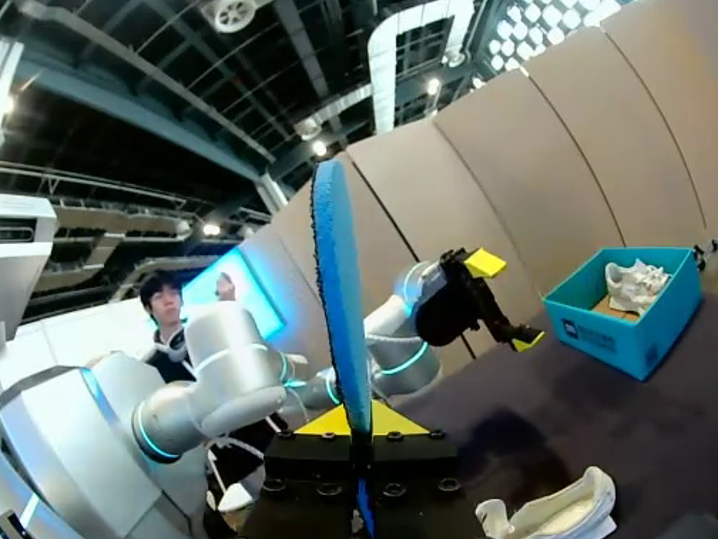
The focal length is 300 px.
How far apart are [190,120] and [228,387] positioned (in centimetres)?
510.3

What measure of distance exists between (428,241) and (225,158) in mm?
4597

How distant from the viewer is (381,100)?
200.10 inches

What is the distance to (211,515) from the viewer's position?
134.0 cm

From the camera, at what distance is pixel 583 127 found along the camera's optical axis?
4.610 ft

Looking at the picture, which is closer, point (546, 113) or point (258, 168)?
point (546, 113)

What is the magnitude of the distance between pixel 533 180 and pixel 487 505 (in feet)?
6.470

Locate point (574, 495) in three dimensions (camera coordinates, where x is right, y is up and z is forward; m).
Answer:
(0.297, -0.301, 0.238)

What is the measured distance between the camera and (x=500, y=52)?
4.118 m

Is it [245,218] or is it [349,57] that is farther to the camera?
[245,218]

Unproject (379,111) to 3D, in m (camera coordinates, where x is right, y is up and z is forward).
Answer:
(0.399, 3.163, 5.417)

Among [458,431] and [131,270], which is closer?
[458,431]

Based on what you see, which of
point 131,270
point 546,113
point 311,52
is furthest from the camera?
point 131,270

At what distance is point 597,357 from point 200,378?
812 mm

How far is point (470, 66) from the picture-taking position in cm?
478.6

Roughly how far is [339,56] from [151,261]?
5.521 metres

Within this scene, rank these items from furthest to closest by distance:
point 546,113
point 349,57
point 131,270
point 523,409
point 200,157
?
1. point 131,270
2. point 200,157
3. point 349,57
4. point 546,113
5. point 523,409

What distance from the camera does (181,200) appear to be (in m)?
5.064

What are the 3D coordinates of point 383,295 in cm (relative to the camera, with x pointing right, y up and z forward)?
(15.0, -15.8, 179.9)

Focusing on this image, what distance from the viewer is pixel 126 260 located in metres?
5.190

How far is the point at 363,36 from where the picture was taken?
378.5cm

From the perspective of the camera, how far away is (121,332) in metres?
2.227

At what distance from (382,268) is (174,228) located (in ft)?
18.085
